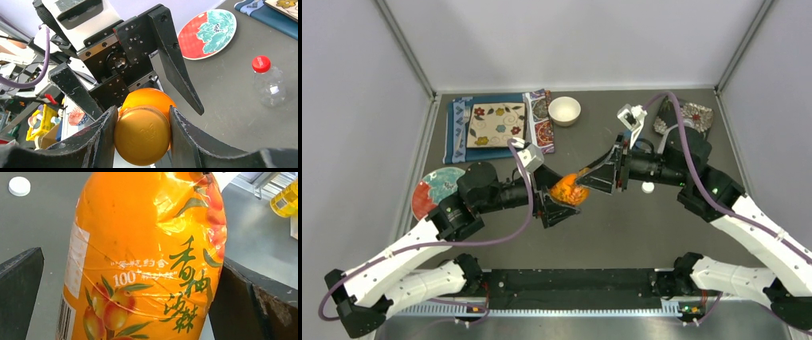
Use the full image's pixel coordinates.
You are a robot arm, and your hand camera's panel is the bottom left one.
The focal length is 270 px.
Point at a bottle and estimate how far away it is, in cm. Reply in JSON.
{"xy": [141, 260], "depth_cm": 8.7}
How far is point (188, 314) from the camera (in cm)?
9.3
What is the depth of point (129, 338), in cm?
9.0
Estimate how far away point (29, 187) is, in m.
0.530
